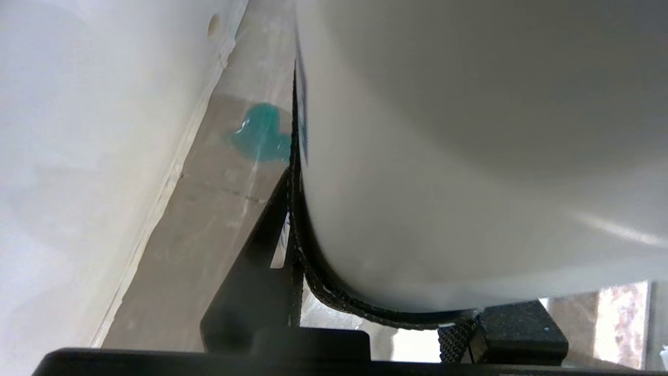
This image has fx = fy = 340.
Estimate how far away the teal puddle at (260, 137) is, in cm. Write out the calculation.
Physical span: about 4.8 cm
Endpoints: (260, 162), (261, 102)
Span in the image = sqrt((261 - 260)^2 + (162 - 102)^2) = 60 px
Distance = focal length * physical span / span in the image = 340 * 4.8 / 60 = 27.2 cm
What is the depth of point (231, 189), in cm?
24.4
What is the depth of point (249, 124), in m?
0.256
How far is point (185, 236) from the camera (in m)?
0.232
